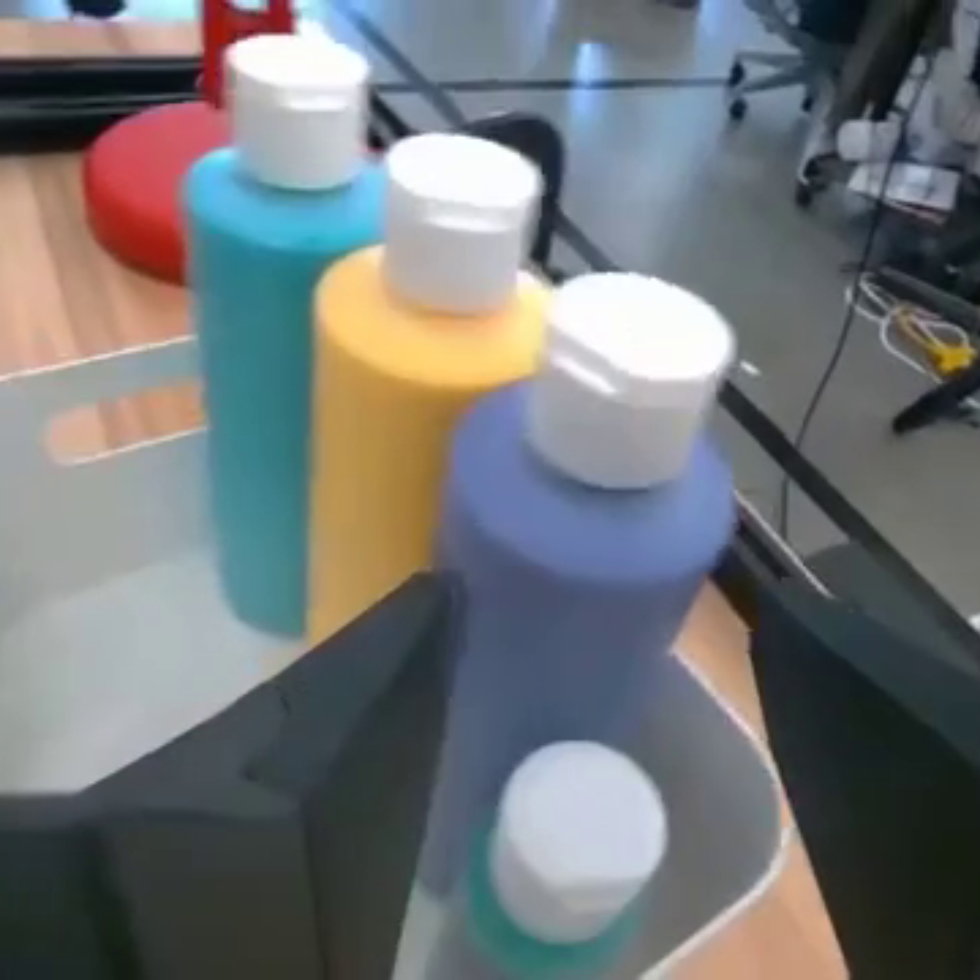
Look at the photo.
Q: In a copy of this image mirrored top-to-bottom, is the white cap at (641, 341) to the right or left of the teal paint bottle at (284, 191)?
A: right
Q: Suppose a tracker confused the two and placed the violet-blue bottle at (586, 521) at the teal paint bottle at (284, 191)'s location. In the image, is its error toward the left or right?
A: left
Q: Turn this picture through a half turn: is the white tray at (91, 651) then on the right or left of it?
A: right
